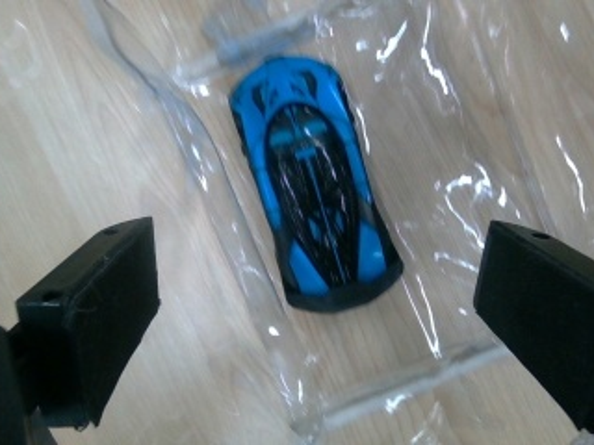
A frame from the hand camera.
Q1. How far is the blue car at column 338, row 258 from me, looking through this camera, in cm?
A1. 22.9cm

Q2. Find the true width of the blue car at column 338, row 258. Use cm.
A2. 6.1cm

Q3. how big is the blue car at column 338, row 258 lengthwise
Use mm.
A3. 149mm

